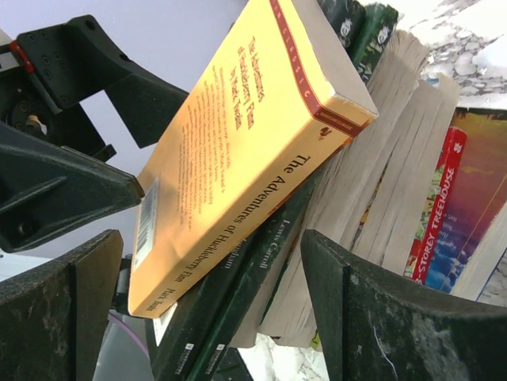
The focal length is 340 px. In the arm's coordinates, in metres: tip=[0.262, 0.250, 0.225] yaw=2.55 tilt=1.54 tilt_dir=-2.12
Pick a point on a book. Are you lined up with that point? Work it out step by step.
Book: pixel (244, 143)
Where the gripper would land if lowered straight down: (209, 235)
Offset right in the picture ≈ 0.037 m
Offset up in the picture ≈ 0.020 m
Picture right, in the arm's axes = (cos(yaw), sin(yaw)) = (cos(2.55), sin(2.55)) = (-0.830, 0.558)
Picture up, in the arm's axes = (-sin(yaw), cos(yaw)) = (-0.558, -0.830)
Move = offset right · picture right + offset up · picture up = 0.037 · (-0.830, 0.558) + 0.020 · (-0.558, -0.830) = (-0.042, 0.004) m
Goal = tip + move = (0.262, 0.250) + (-0.042, 0.004) = (0.220, 0.254) m
Distance to move = √((-0.042)² + 0.004²) = 0.042 m
Lined up (within 0.02 m)? 0.042 ≥ 0.02, so no
